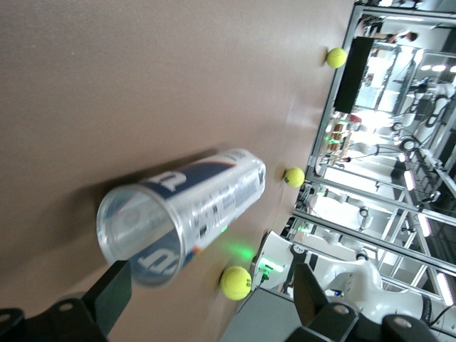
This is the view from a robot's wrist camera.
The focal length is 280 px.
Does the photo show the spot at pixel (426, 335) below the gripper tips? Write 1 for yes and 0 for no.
1
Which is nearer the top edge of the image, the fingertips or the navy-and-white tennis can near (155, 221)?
the navy-and-white tennis can near (155, 221)
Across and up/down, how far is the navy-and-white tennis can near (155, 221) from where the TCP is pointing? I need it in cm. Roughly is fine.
4 centimeters to the left, 3 centimeters up
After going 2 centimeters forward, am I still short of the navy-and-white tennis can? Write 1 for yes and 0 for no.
1
